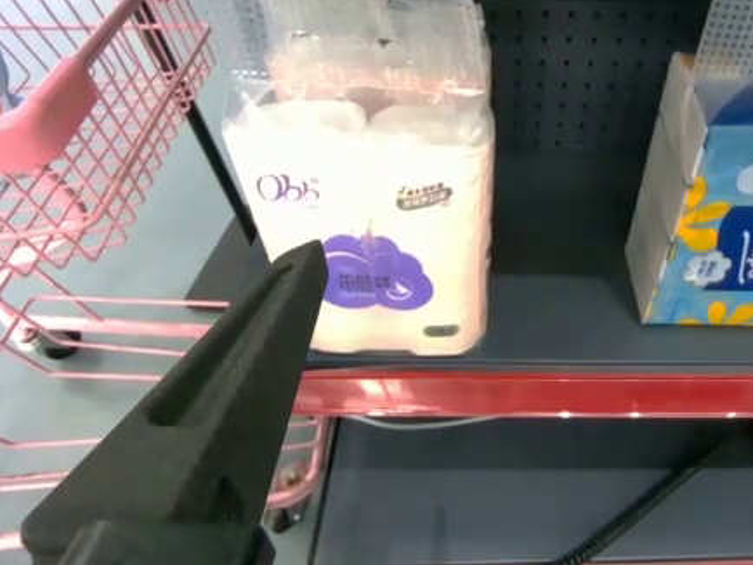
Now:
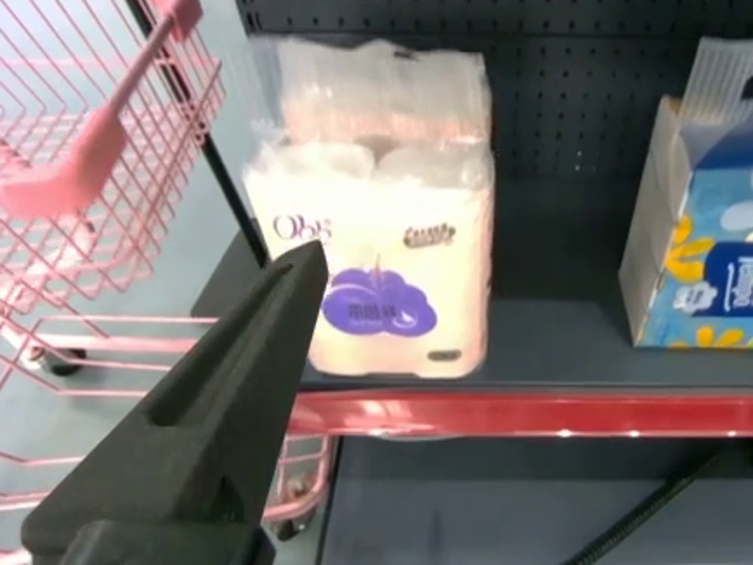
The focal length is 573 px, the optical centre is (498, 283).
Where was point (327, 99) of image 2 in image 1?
[314, 48]
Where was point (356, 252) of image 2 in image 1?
[346, 216]
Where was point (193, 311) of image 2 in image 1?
[188, 295]
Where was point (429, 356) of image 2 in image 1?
[425, 331]
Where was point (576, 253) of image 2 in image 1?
[581, 228]
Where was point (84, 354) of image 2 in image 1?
[78, 336]
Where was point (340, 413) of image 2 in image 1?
[337, 393]
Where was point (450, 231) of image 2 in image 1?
[446, 191]
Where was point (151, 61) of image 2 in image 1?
[131, 18]
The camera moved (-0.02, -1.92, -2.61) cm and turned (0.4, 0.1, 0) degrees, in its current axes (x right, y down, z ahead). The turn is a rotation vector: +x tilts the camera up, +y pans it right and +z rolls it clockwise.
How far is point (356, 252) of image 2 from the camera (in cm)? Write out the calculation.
In image 1: (346, 216)
Lens distortion: small
With the camera's turn undone = (346, 216) rotated by (-0.4, -0.1, 0) degrees = (345, 220)
Shift in y = 220 - 252 = -32 px
Pixels from centre = 220 - 283 = -63 px
Depth = (focal length * move down - pixels from centre * move ahead) / shift = (573 * (-1.92) - (-63) * (-2.61)) / (-32) = (-1100.16 - 164.43) / (-32) = -1264.59 / (-32) = 39.5 cm
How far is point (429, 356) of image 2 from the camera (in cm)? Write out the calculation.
In image 1: (425, 331)
Lens distortion: small
With the camera's turn undone = (425, 331) rotated by (-0.4, -0.1, 0) degrees = (424, 335)
Shift in y = 335 - 356 = -21 px
Pixels from centre = 335 - 283 = 52 px
Depth = (focal length * move down - pixels from centre * move ahead) / shift = (573 * (-1.92) - 52 * (-2.61)) / (-21) = (-1100.16 - (-135.72)) / (-21) = -964.44 / (-21) = 45.9 cm
